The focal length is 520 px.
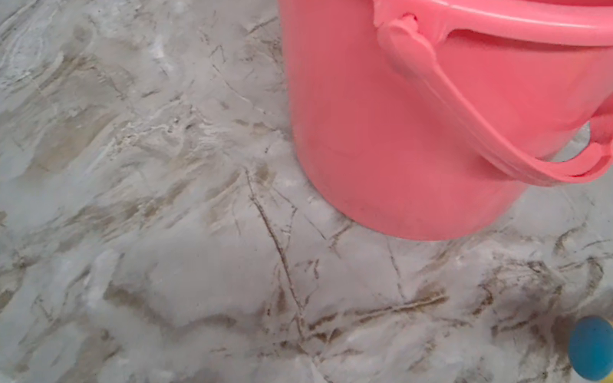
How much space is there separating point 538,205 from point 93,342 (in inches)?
10.32

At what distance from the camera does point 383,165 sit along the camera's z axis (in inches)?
9.47

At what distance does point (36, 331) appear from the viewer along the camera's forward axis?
27.2cm

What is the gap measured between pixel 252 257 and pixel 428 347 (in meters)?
0.105

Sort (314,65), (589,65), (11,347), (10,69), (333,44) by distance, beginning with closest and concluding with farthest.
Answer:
(589,65)
(333,44)
(314,65)
(11,347)
(10,69)

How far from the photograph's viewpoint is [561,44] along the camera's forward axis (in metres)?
0.147

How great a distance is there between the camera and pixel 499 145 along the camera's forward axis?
0.556ft

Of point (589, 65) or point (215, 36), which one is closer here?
point (589, 65)

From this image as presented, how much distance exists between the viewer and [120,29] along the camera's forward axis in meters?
0.384

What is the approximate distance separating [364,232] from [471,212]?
0.065 metres

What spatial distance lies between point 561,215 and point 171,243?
23.7cm

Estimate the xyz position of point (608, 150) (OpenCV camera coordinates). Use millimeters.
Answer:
(142, -18, 231)

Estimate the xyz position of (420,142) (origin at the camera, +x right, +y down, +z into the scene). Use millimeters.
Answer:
(48, -20, 214)

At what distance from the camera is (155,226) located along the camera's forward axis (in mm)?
304

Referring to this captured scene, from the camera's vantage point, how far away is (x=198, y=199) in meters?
0.313

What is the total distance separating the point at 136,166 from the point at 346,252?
0.136 m

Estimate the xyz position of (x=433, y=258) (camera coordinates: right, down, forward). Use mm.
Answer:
(75, 35, 299)

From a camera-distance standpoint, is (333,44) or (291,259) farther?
(291,259)

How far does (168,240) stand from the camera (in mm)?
299

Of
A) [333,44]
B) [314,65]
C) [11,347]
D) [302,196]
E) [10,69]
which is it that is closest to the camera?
[333,44]

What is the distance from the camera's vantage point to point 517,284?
293 mm

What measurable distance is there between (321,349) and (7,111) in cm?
24.2

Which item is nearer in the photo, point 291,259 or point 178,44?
point 291,259
